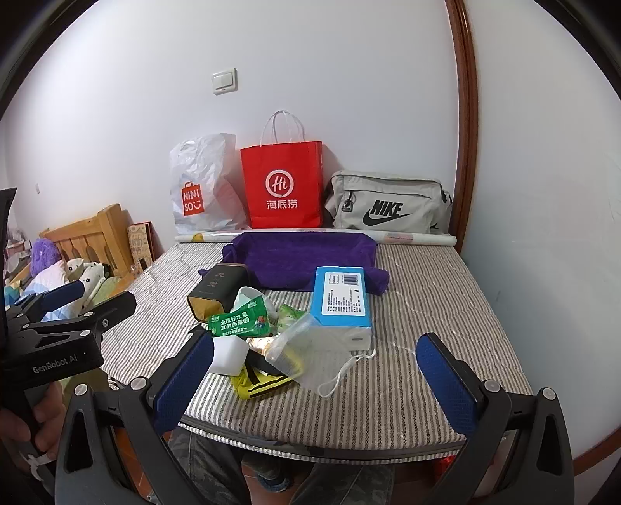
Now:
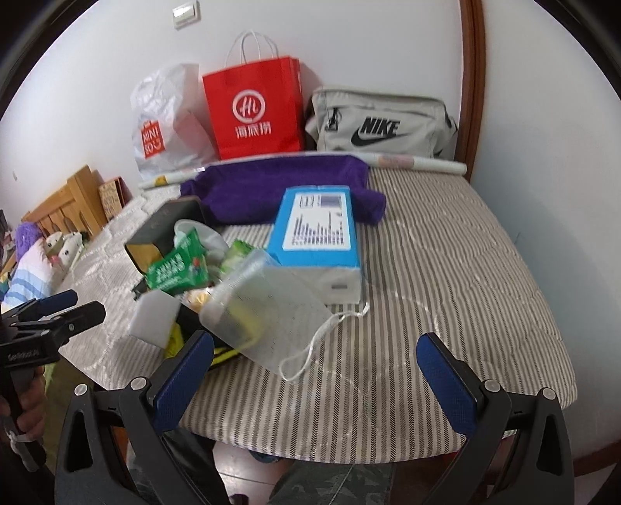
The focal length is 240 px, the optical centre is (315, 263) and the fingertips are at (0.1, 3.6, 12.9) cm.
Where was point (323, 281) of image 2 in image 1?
[346, 335]
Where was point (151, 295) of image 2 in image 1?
[230, 339]
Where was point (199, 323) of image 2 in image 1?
[264, 360]
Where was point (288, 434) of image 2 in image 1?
[324, 430]
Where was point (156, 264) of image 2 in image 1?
[221, 316]
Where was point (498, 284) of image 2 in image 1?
[470, 335]
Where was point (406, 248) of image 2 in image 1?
[402, 312]
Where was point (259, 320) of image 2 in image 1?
[305, 359]
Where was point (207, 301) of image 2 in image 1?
[271, 346]
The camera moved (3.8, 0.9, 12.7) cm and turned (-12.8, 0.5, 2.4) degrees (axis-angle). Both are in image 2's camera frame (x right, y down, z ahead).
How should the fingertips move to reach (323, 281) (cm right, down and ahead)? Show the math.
In image 1: (346, 335)
Lens distortion: too large to triangulate
Depth ≈ 21.9 cm
Right of the camera = (x − centre x) × depth / focal length = (323 − 315) × 21.9 / 240 = 0.7 cm
Down from the camera = (y − centre y) × depth / focal length = (281 − 263) × 21.9 / 240 = 1.6 cm
Offset = (right, down, depth) − fingertips = (0.7, 1.6, 21.9) − (0.1, 3.6, 12.9) = (0.6, -2.0, 9.0) cm
Between the fingers? no
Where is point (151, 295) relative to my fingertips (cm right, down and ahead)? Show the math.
In image 1: (230, 339)
Lens distortion: too large to triangulate
Depth ≈ 18.1 cm
Right of the camera ≈ -15.0 cm
Down from the camera ≈ 2.9 cm
Offset = (right, down, depth) − fingertips = (-15.0, 2.9, 18.1) − (0.1, 3.6, 12.9) = (-15.1, -0.7, 5.2) cm
Between the fingers? no
